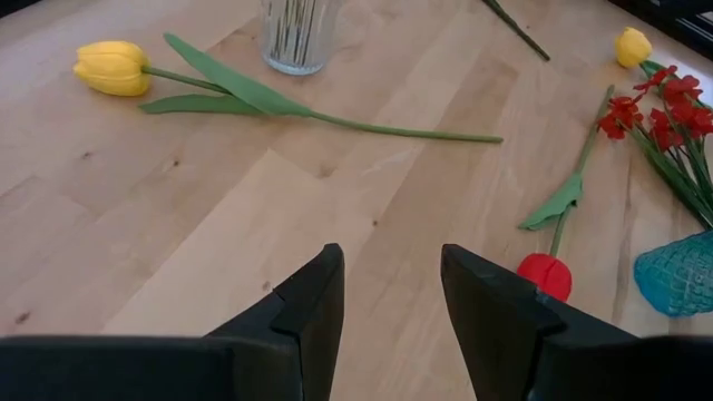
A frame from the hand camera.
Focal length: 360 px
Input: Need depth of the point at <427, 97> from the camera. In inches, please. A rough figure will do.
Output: 13 inches
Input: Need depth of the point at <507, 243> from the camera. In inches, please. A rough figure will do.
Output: 11 inches
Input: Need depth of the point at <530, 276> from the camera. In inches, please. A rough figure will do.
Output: 9 inches
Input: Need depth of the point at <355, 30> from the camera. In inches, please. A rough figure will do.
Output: 14 inches
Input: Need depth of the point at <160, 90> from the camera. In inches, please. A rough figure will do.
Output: 10 inches
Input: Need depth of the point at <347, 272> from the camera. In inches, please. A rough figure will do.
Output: 9 inches
